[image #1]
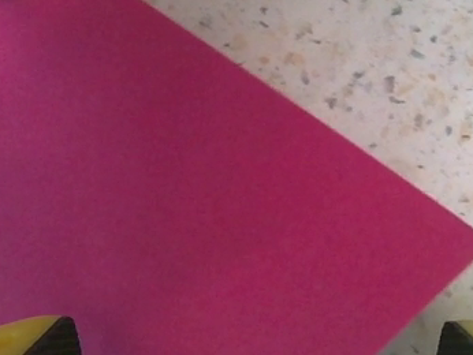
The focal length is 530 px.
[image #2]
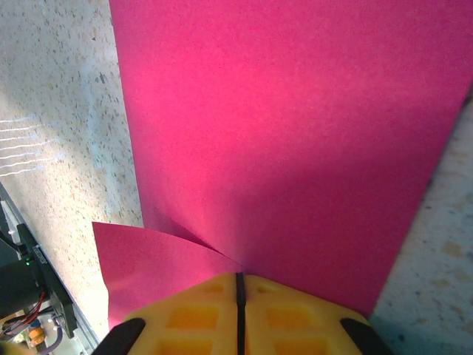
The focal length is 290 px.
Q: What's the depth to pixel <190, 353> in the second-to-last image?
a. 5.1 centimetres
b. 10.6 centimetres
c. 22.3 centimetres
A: b
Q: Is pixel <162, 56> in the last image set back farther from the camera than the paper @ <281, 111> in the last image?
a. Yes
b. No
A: a
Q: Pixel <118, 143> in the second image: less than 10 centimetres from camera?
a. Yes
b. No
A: b
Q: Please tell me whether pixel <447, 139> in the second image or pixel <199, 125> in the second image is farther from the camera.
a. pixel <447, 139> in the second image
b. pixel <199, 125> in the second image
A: b
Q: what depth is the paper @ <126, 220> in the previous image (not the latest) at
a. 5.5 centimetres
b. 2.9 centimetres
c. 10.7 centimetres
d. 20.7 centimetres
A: c
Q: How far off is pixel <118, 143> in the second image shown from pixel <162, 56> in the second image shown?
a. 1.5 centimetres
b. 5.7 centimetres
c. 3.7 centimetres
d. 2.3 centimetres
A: b
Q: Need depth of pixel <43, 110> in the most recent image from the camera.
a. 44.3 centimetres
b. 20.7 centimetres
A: b
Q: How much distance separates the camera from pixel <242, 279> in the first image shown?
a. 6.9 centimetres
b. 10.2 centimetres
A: b
